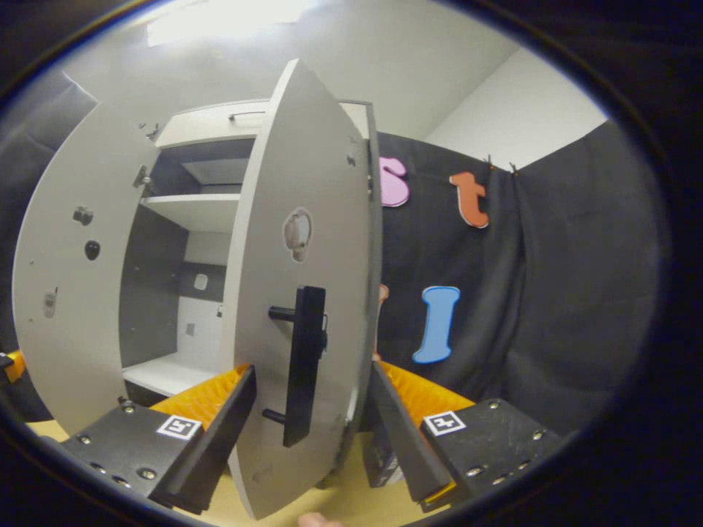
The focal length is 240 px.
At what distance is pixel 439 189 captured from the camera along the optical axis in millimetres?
859

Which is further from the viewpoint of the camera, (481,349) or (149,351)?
(481,349)

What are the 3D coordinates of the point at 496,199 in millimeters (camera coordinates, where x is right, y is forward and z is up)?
(686, 908, 329)

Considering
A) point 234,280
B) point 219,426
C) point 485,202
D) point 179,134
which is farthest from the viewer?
point 485,202

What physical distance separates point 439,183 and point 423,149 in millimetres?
197

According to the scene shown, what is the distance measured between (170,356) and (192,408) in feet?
2.196

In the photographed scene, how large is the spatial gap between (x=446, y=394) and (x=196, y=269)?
724 millimetres

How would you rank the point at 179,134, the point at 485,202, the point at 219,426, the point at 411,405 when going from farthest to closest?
the point at 485,202 > the point at 179,134 > the point at 411,405 > the point at 219,426

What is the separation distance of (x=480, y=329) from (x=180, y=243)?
113.0cm

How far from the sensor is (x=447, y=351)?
0.794m

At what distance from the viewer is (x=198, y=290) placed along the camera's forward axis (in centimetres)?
59.4

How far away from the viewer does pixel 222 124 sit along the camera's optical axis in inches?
15.58

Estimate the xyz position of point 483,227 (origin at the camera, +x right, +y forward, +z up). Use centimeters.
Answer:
(56.4, 87.6, 17.1)

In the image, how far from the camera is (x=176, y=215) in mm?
466

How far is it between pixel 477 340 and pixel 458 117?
1.945 meters

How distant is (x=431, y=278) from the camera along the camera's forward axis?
0.810 m

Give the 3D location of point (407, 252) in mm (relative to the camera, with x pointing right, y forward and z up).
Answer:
(195, 797, 41)

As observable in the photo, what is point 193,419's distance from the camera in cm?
6.4

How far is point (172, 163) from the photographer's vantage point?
44.2cm

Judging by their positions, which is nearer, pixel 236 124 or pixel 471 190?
pixel 236 124

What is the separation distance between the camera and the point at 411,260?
799mm

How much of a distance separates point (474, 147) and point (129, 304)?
208.6 cm

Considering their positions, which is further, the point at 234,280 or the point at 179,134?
the point at 179,134
